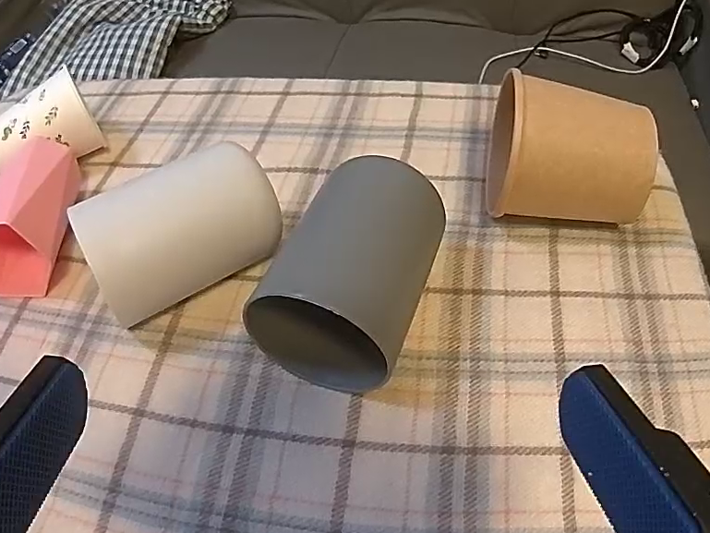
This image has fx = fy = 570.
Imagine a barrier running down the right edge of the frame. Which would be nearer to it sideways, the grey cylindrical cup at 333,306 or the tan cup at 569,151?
the tan cup
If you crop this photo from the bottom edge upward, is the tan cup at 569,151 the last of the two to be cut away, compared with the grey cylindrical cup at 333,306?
yes
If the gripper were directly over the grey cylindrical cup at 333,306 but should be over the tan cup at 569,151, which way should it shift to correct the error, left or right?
right
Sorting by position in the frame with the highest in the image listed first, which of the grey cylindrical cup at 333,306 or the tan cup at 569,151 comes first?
the tan cup
